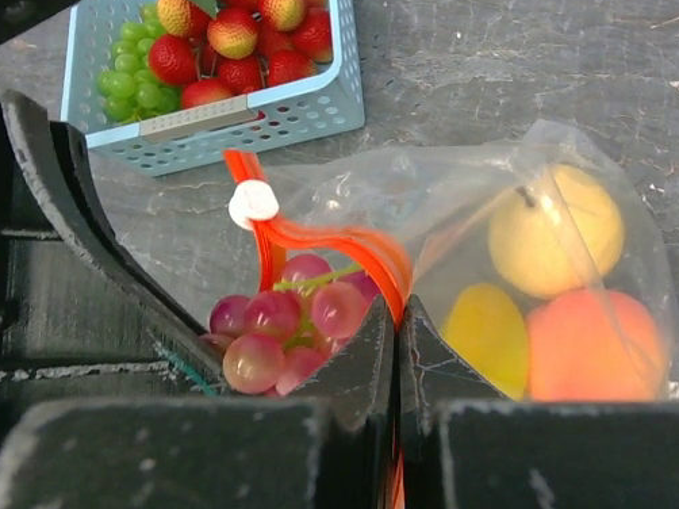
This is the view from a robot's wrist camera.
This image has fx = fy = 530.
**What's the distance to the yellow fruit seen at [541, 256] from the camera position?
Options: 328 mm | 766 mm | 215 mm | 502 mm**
328 mm

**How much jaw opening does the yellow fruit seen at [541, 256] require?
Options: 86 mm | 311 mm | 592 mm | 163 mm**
86 mm

